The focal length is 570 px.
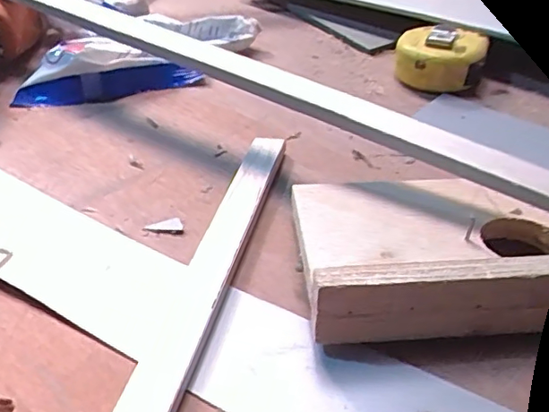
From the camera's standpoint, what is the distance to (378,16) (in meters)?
0.487

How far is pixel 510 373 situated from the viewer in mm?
230

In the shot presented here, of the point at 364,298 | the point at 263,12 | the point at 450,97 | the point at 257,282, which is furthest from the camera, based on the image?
the point at 263,12

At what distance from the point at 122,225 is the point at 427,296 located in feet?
0.550

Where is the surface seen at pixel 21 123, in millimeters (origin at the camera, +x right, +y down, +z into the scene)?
(-176, -58, 395)

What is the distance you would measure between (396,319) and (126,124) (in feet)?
0.804

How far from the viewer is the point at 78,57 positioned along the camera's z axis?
16.55 inches

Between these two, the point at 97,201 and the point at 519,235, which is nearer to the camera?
the point at 519,235

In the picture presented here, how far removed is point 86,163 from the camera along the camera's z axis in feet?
1.165

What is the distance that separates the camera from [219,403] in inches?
8.73

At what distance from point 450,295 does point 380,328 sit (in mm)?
31

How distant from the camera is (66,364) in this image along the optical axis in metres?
0.238

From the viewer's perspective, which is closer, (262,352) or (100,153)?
(262,352)

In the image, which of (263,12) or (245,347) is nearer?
(245,347)

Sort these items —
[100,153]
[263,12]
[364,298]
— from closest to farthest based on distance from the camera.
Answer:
[364,298] < [100,153] < [263,12]

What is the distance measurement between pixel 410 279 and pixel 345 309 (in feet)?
0.092

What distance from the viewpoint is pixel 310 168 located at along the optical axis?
35.2cm

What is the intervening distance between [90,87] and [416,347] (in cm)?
30.6

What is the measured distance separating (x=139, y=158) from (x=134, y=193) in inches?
1.46

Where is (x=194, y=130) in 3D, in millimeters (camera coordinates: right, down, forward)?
(-54, -52, 387)

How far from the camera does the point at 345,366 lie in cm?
23.3

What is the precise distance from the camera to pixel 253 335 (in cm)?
24.9

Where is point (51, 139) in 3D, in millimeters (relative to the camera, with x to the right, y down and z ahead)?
(-148, -44, 377)
